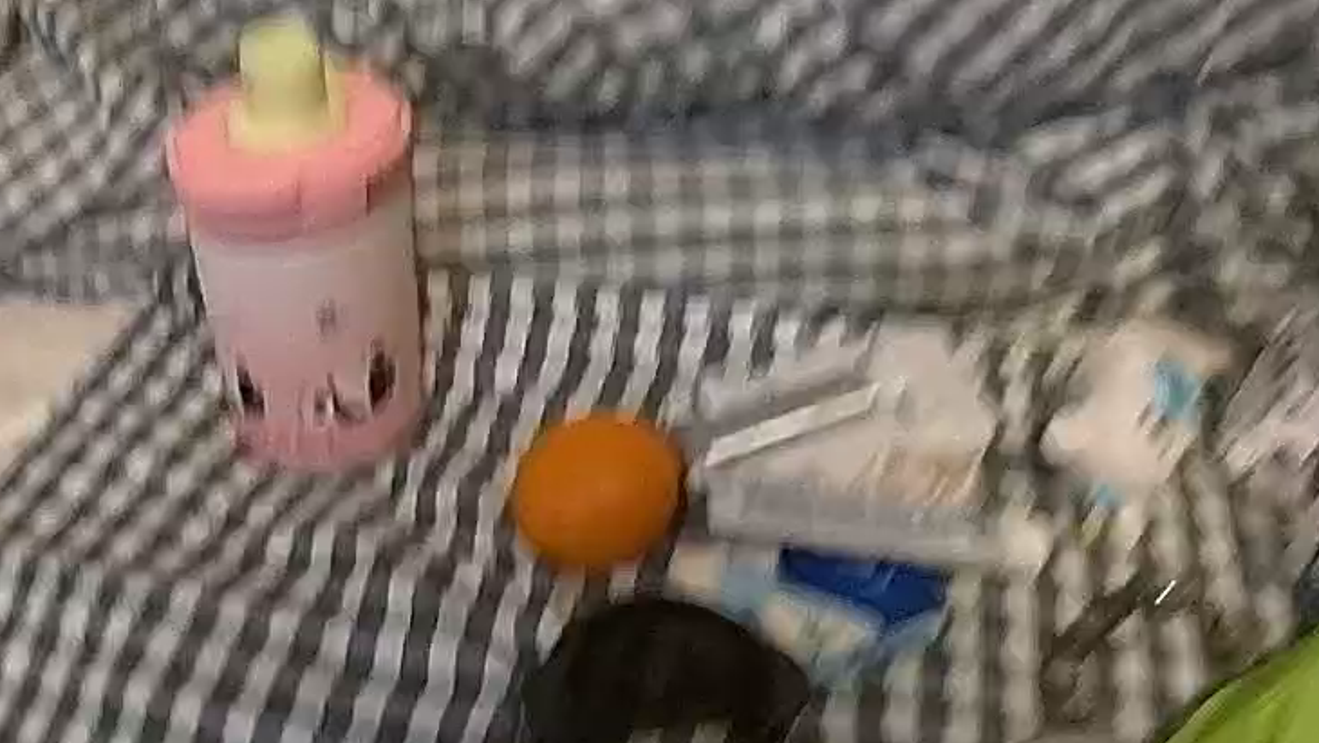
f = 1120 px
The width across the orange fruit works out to 0.055 m.
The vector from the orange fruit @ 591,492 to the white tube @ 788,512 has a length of 0.062 m.
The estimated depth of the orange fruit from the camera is 0.351 m.
